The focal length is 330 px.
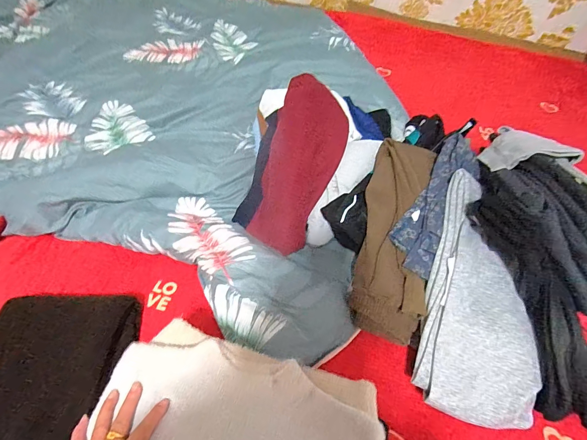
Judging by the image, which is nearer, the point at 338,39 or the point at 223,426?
the point at 223,426

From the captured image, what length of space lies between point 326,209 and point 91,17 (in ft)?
4.359

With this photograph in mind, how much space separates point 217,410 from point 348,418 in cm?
17.9

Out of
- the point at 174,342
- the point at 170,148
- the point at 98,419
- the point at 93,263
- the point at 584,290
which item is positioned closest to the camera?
the point at 98,419

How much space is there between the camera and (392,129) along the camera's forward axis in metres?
0.861

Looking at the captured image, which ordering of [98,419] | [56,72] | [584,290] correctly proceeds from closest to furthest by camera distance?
[98,419] → [584,290] → [56,72]

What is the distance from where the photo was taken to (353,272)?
0.673m

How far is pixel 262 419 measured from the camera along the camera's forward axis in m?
0.450

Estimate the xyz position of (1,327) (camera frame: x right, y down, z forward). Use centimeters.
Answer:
(-47.7, 17.7, 54.0)

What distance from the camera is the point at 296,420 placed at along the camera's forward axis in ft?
1.463

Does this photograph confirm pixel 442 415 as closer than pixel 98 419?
No

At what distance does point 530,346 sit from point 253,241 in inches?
20.85

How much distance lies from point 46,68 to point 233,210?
2.864 ft

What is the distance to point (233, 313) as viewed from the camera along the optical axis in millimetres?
623

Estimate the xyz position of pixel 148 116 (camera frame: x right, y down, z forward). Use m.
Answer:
(-0.431, -0.307, 0.980)

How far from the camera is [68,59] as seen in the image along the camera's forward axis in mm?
1137

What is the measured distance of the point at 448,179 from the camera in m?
0.692

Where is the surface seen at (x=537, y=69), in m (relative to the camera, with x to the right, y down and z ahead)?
(0.862, -0.532, 1.168)

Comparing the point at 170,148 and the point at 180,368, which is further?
the point at 170,148

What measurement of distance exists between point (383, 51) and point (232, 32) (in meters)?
0.597

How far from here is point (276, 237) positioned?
0.697 metres

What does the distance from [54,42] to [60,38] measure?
0.137 ft

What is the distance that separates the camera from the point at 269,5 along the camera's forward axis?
141.8 centimetres
